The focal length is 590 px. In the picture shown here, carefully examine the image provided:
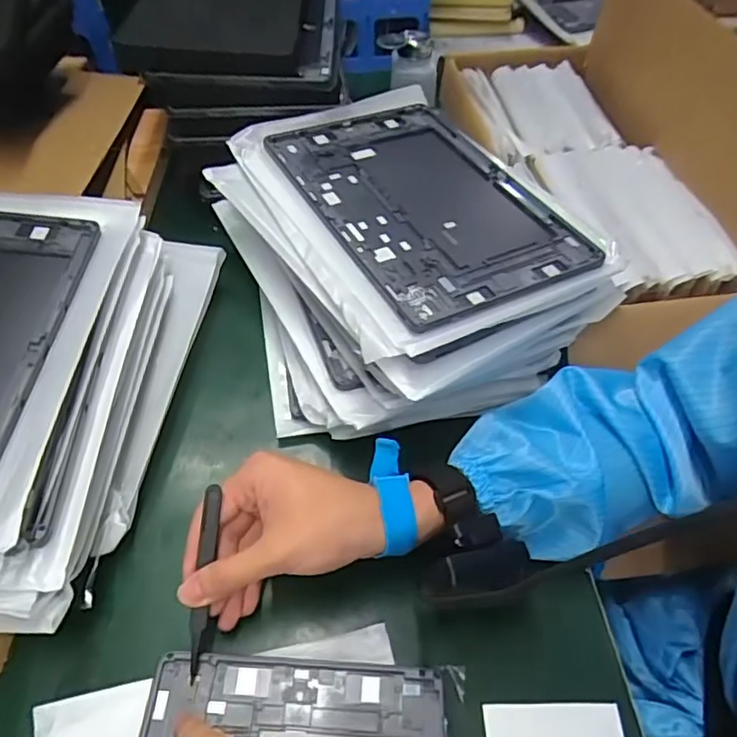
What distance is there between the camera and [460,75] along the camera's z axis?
719 millimetres

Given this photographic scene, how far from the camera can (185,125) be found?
1.785 feet

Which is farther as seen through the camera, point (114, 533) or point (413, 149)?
point (413, 149)

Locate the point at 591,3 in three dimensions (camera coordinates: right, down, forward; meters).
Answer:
(0.327, -0.536, 0.859)

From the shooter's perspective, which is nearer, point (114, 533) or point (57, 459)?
point (57, 459)

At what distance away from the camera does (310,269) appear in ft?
1.367

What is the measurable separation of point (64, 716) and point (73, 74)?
660 millimetres

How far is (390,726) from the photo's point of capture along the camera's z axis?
33.3 cm

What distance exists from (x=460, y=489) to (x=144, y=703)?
220 mm

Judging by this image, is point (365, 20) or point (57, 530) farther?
point (365, 20)

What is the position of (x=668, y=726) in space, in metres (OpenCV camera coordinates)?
(0.228, 0.273, 0.446)

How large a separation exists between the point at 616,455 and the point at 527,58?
1.886ft

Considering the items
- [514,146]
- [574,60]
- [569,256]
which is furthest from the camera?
[574,60]

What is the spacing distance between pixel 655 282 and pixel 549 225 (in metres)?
0.123

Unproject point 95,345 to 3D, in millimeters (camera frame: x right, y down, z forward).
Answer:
(-180, -15, 387)

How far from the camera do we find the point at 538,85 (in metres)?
0.719

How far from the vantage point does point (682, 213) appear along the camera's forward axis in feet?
1.812

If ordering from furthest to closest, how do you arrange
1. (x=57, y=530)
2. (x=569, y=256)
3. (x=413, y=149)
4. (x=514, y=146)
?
(x=514, y=146) > (x=413, y=149) > (x=569, y=256) > (x=57, y=530)

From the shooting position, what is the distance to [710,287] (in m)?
0.509

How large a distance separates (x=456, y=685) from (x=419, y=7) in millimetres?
781

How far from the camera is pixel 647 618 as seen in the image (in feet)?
1.680

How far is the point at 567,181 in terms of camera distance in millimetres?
585

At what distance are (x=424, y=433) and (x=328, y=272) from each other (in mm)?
145
